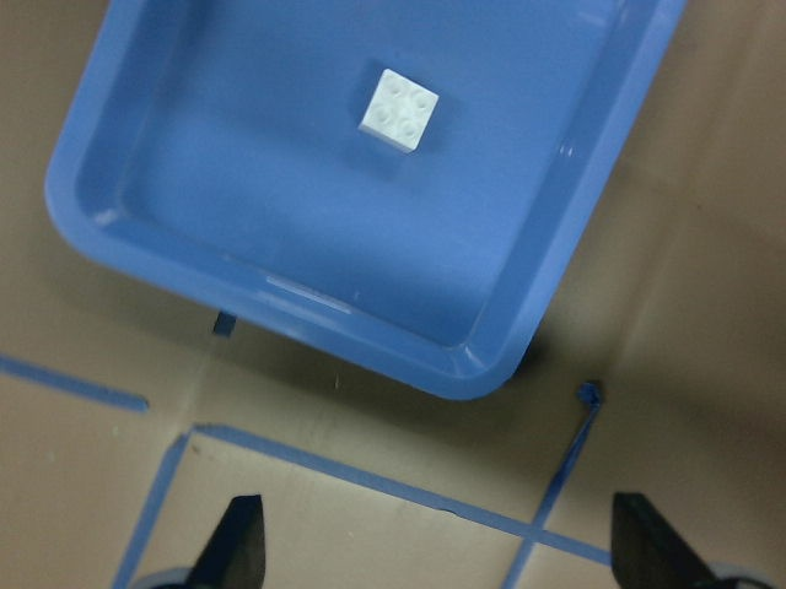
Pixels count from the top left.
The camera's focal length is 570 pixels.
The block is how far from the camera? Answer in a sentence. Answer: In this image, the depth of the block is roughly 31 cm.
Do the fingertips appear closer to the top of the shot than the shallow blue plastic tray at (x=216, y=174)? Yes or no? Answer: No.
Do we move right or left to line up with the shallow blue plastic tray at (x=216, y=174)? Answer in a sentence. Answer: For alignment with the shallow blue plastic tray, the direction of travel is left.
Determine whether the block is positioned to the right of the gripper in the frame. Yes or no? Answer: no
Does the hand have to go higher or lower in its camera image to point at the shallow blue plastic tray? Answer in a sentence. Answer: In the camera picture, the jaws need to travel toward the shallow blue plastic tray by going up.
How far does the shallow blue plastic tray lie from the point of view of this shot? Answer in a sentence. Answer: From the look of it, the shallow blue plastic tray is 31 cm from the camera.
